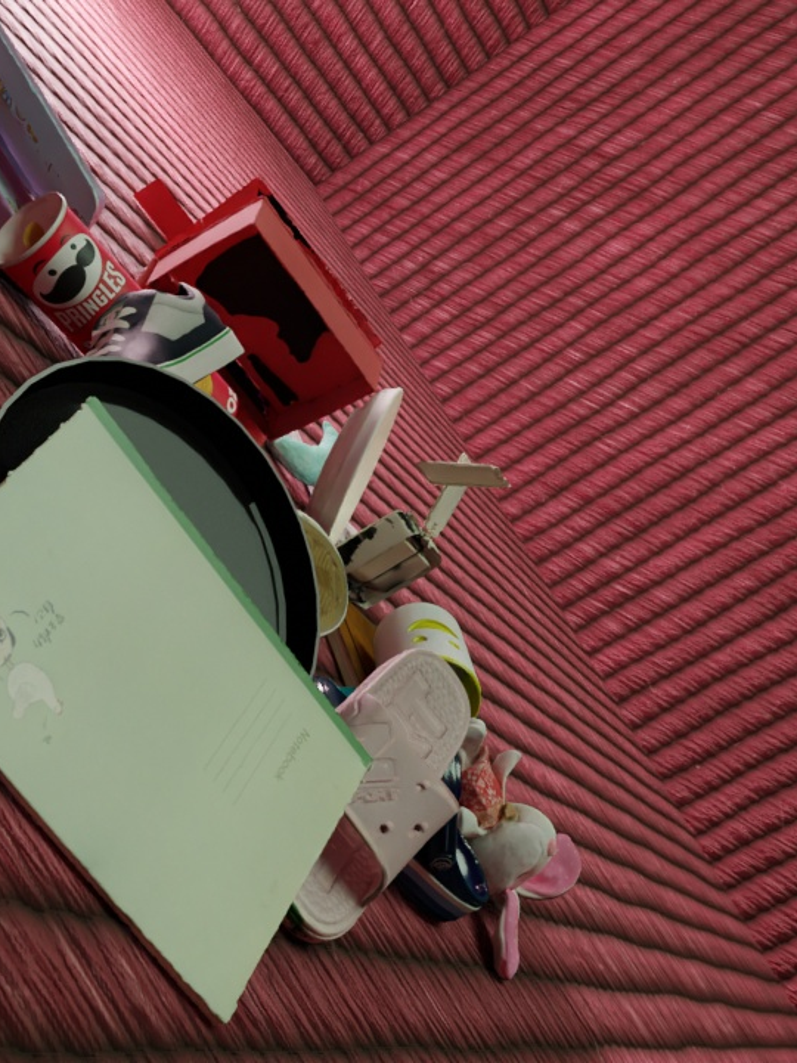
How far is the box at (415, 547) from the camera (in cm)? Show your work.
Edge pixels: (492, 464), (354, 605)
True size across the view ≈ 18.9 cm
Size in pixels = √((492 − 354)² + (605 − 464)²) = 197 px
Focal length ≈ 1350 px
Distance = focal length × true size / size in pixels = 1350 × 18.9 / 197 = 129.5 cm
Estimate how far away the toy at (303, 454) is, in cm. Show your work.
Edge pixels: (329, 422), (285, 470)
True size across the view ≈ 6.8 cm
Size in pixels = √((329 − 285)² + (470 − 422)²) = 65 px
Distance = focal length × true size / size in pixels = 1350 × 6.8 / 65 = 141.2 cm
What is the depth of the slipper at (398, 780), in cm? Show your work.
Edge pixels: (411, 649), (341, 937)
True size across the view ≈ 18.0 cm
Size in pixels = √((411 − 341)² + (937 − 649)²) = 296 px
Distance = focal length × true size / size in pixels = 1350 × 18.0 / 296 = 82.1 cm
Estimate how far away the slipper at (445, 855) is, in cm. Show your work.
Edge pixels: (339, 680), (429, 920)
True size across the view ≈ 18.0 cm
Size in pixels = √((429 − 339)² + (920 − 680)²) = 256 px
Distance = focal length × true size / size in pixels = 1350 × 18.0 / 256 = 94.9 cm
